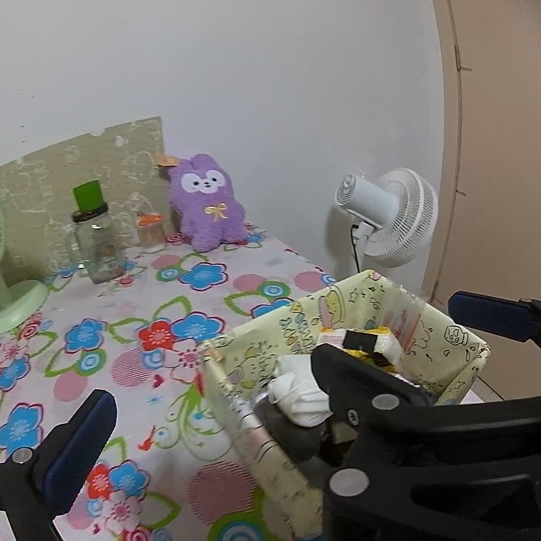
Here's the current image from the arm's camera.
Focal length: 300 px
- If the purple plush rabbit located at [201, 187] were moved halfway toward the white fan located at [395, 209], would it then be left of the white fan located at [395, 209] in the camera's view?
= yes
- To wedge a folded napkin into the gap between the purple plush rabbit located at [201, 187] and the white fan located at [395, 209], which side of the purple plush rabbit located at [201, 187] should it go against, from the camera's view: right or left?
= right
